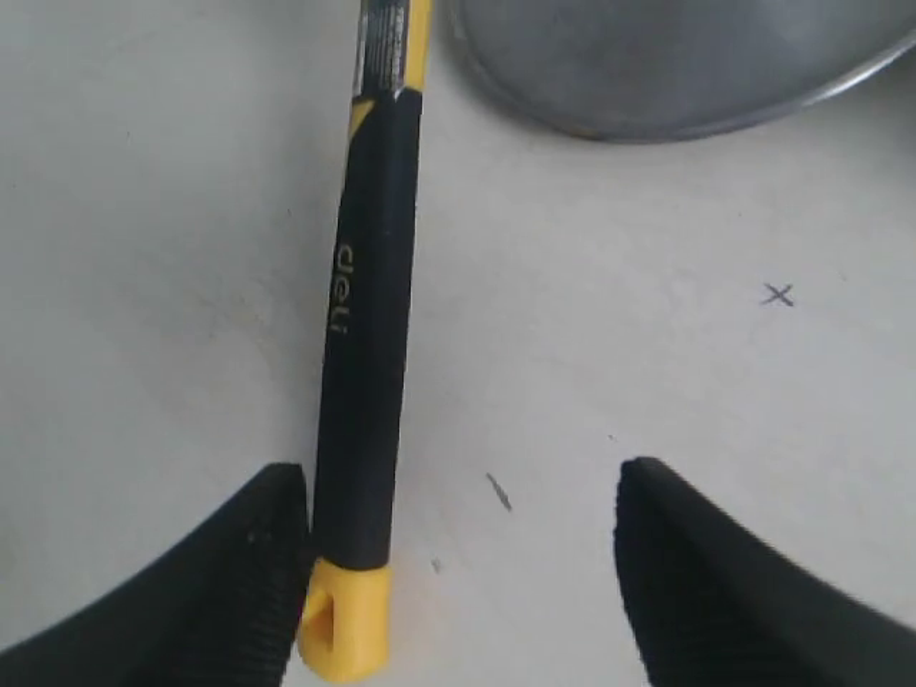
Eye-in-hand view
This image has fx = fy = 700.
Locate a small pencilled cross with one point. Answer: (776,296)
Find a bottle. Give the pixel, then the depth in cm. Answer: I can't find the bottle in this picture.
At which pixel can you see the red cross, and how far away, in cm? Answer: I can't tell, because I don't see any red cross.
